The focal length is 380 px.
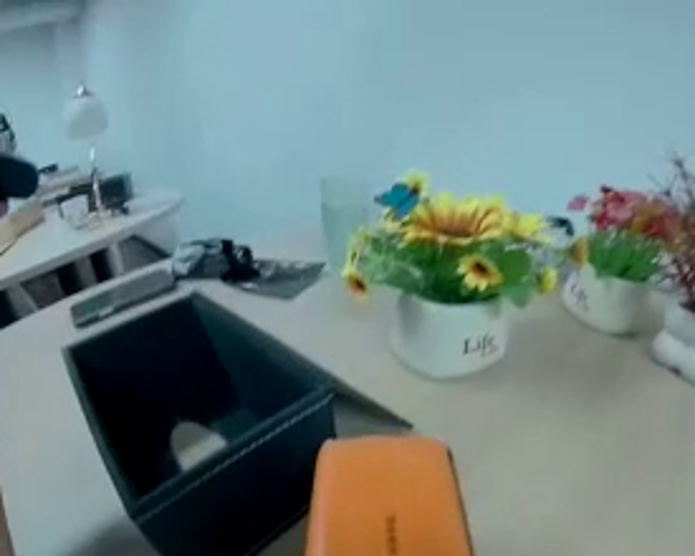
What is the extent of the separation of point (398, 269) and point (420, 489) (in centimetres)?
23.2

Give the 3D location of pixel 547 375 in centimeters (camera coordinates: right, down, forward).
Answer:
(21.3, 9.9, 36.2)

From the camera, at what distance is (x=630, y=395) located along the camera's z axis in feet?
1.038

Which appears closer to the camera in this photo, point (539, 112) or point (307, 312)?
point (307, 312)

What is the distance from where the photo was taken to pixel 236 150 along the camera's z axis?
1.881 metres

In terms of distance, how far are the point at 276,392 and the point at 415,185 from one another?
22.2 centimetres

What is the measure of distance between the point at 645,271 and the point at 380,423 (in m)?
0.400

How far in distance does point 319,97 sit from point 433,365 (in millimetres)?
1242

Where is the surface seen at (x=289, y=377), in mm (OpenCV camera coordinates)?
(-40, 64, 252)

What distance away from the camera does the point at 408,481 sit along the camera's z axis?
159mm

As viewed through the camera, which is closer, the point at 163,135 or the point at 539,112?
the point at 539,112

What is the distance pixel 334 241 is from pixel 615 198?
0.422 metres

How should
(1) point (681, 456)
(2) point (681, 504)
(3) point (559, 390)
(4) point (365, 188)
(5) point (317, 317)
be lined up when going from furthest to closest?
(4) point (365, 188)
(5) point (317, 317)
(3) point (559, 390)
(1) point (681, 456)
(2) point (681, 504)

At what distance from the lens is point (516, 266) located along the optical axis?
31.3 centimetres

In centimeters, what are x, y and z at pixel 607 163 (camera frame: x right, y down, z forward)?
(53.3, -28.1, 71.2)

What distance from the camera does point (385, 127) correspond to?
118.2cm

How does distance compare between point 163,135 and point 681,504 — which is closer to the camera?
point 681,504

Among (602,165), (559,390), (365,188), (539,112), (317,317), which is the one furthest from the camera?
(539,112)

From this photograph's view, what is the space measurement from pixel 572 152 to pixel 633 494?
775 mm

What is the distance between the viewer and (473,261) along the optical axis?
296 millimetres

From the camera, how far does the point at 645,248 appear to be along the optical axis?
39.5cm

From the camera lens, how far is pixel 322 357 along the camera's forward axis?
0.426 metres

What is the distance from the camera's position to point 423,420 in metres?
0.319
